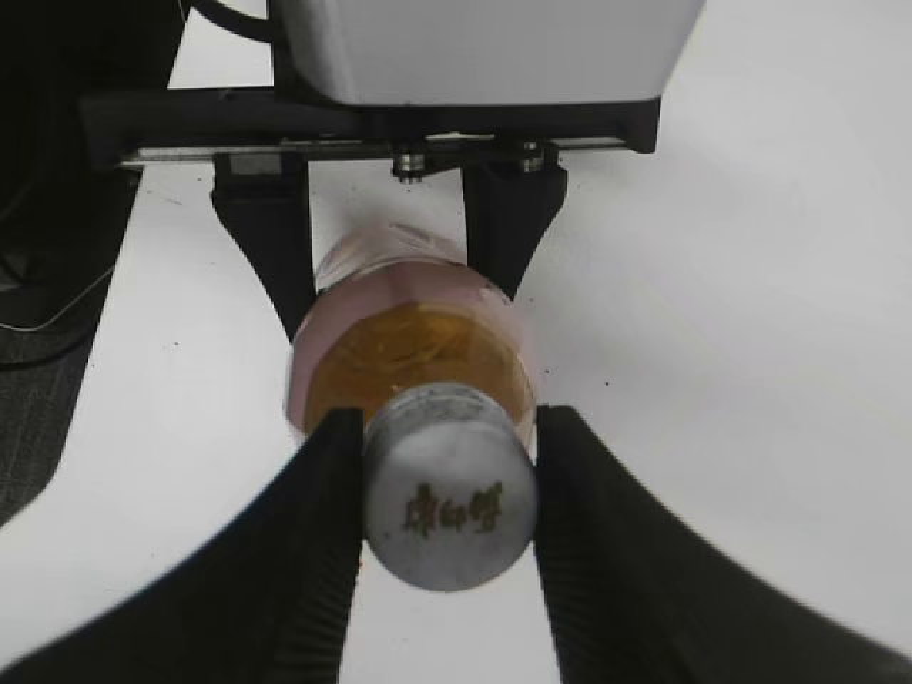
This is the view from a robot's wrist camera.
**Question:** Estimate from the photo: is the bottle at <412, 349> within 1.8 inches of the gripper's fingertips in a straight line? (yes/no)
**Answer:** Yes

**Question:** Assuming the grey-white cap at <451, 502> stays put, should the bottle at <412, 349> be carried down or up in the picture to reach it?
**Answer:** Down

